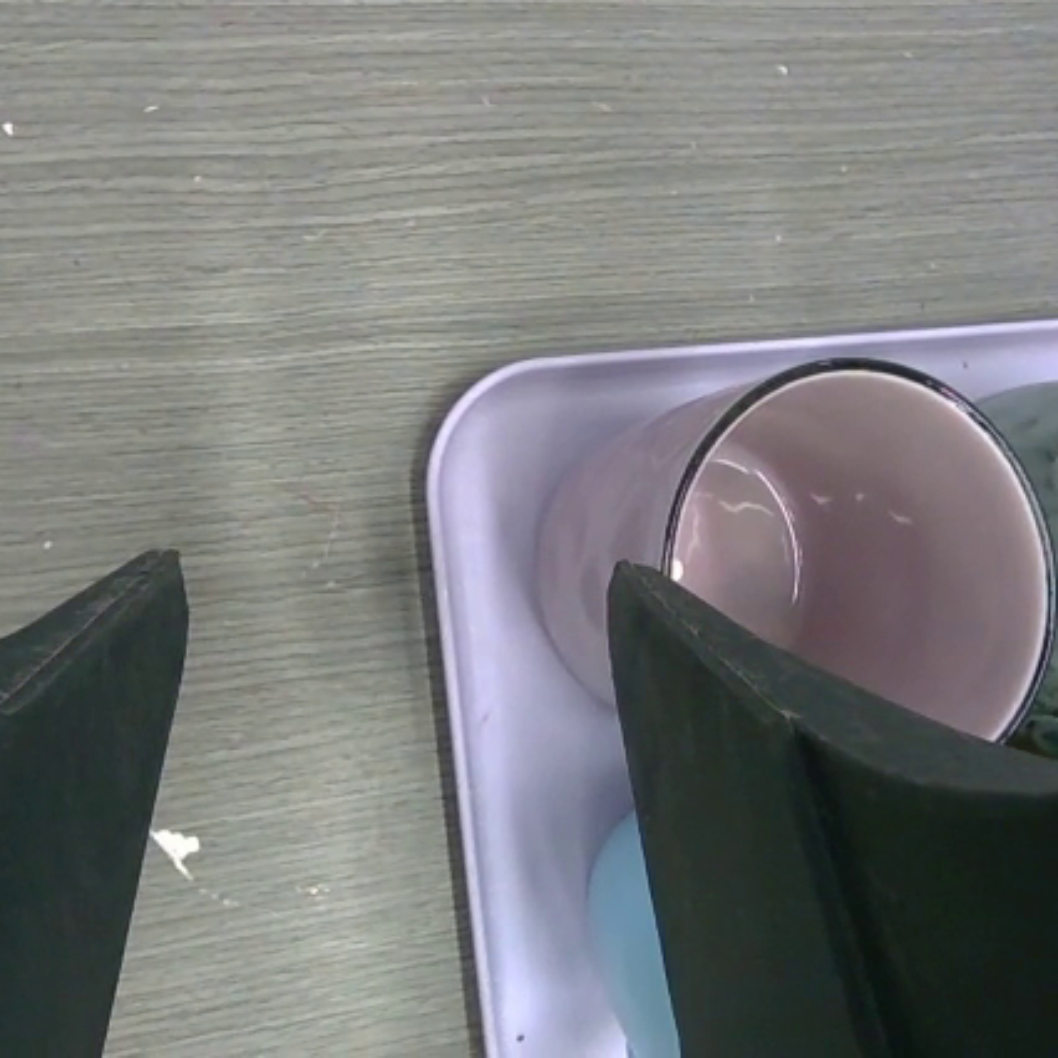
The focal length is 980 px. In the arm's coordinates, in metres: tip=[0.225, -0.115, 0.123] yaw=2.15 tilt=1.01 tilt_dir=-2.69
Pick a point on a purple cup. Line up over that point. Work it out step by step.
Purple cup: pixel (858, 537)
Spot straight below the gripper: (308, 576)
Offset right in the image ≈ 0.133 m
Offset up in the image ≈ 0.011 m
Image right, in the arm's axes = (cos(yaw), sin(yaw)) = (cos(2.15), sin(2.15)) = (-0.547, 0.837)
Image up, in the arm's axes = (-sin(yaw), cos(yaw)) = (-0.837, -0.547)
Move = offset right × image right + offset up × image up = 0.133 × (-0.547, 0.837) + 0.011 × (-0.837, -0.547) = (-0.082, 0.105) m
New position = tip + move = (0.225, -0.115) + (-0.082, 0.105) = (0.143, -0.010) m
Length of the move = √((-0.082)² + 0.105²) = 0.133 m
Lined up to begin with (within 0.02 m)? 0.133 ≥ 0.02, so no
